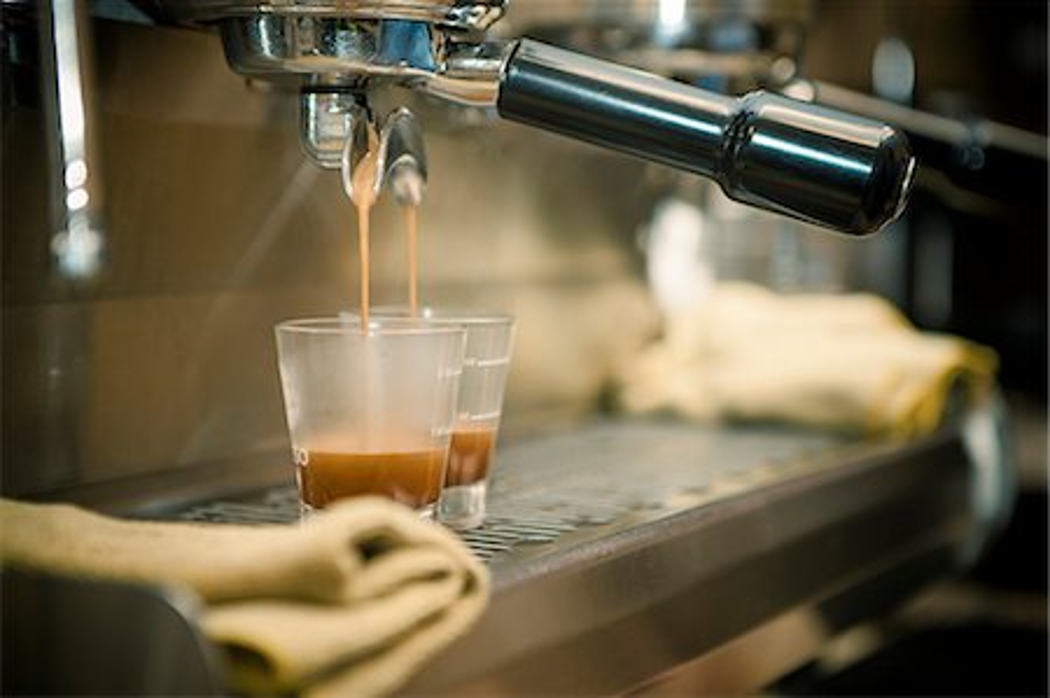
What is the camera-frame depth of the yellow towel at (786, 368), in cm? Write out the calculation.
Edge pixels: (632, 356), (991, 387)
Real size across the line of sight ~ 26.0 cm
Apparent size = sqrt((991 - 632)**2 + (387 - 356)**2) = 360 px
Focal length ~ 1630 px
Distance = focal length * real size / apparent size = 1630 * 26.0 / 360 = 117.7 cm
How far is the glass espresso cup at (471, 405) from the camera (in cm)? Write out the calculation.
Edge pixels: (462, 309), (445, 524)
Real size across the line of sight ~ 9.7 cm
Apparent size = sqrt((462 - 445)**2 + (524 - 309)**2) = 216 px
Distance = focal length * real size / apparent size = 1630 * 9.7 / 216 = 73.2 cm
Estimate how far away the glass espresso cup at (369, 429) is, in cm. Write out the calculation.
Edge pixels: (421, 319), (421, 514)
Real size across the line of sight ~ 7.5 cm
Apparent size = 514 - 319 = 195 px
Distance = focal length * real size / apparent size = 1630 * 7.5 / 195 = 62.7 cm
